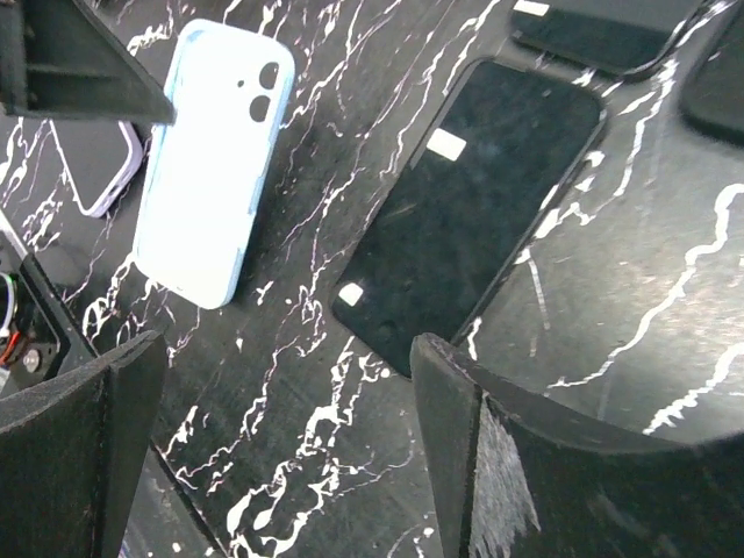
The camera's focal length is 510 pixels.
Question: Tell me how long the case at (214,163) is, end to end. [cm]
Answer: 15.4 cm

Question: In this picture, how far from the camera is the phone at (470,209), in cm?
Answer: 23.4 cm

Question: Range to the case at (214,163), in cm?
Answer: 28.6 cm

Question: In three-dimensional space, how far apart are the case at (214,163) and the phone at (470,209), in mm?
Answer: 143 mm

